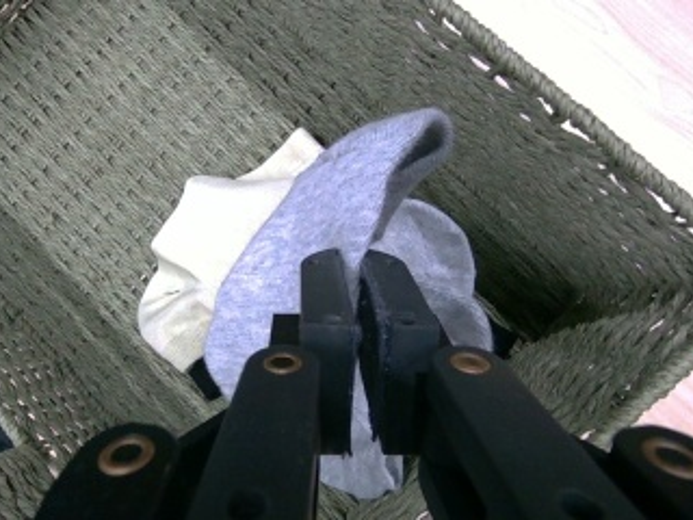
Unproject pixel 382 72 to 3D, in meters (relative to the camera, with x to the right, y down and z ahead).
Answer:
(0.018, -0.096, 0.244)

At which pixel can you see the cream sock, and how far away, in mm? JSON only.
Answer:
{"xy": [185, 254], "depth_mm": 251}

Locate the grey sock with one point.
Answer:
[325,217]

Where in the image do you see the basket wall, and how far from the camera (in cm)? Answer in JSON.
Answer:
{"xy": [609, 217], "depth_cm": 19.2}

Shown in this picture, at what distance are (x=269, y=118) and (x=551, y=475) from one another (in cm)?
26.4

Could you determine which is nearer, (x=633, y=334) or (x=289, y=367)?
(x=289, y=367)

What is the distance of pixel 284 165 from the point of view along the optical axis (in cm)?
27.2

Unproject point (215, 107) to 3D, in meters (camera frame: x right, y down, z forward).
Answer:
(-0.081, -0.095, 0.284)

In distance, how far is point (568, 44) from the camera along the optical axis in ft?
0.93

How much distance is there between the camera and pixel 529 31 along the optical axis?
284 mm

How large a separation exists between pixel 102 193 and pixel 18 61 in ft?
0.35

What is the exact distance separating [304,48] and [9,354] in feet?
0.81

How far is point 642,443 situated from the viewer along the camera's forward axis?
0.202 ft

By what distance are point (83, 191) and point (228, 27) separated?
0.452 ft

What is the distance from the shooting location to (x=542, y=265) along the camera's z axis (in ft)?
0.90

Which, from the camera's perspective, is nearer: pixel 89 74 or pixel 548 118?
pixel 548 118

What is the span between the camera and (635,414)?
0.15m

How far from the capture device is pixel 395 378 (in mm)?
81

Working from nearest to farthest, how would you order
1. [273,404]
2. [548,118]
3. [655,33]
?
1. [273,404]
2. [548,118]
3. [655,33]

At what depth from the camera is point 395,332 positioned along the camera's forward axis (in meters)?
0.08
